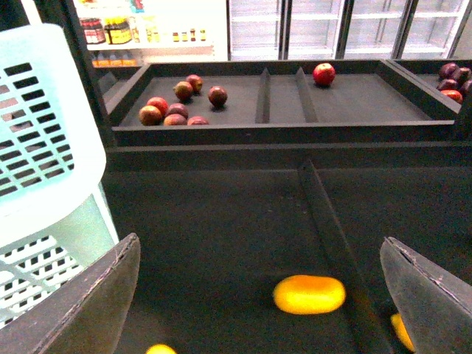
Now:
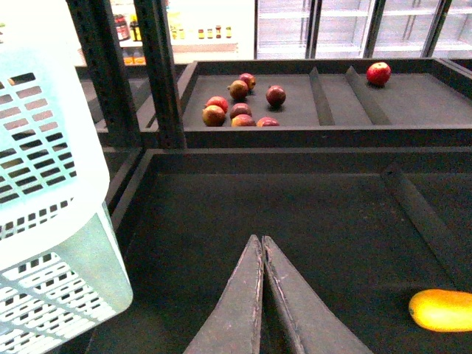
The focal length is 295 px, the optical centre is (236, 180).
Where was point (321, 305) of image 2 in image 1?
on the gripper
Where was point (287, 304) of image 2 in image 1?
on the gripper
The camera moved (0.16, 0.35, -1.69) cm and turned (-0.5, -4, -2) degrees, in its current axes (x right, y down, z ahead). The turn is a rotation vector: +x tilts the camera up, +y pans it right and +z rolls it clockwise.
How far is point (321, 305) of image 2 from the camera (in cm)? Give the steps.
In image 1: it moves with the camera, so can't triangulate
Estimated depth ≈ 6.8 cm
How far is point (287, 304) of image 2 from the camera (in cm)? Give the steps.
In image 1: it moves with the camera, so can't triangulate
Estimated depth ≈ 6.8 cm
